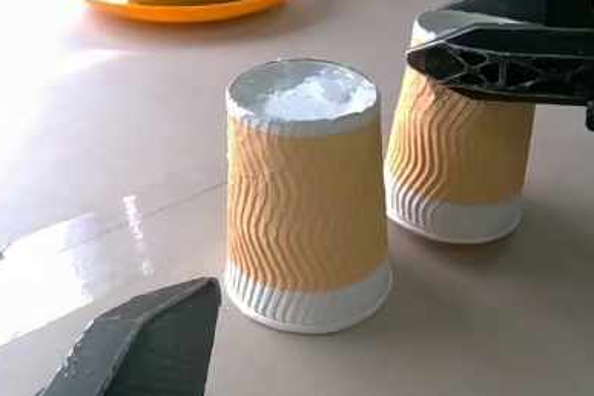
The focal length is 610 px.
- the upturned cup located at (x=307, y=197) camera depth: 22.0 cm
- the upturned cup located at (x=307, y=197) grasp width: 6.1 cm
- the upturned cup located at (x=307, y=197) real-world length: 11.0 cm
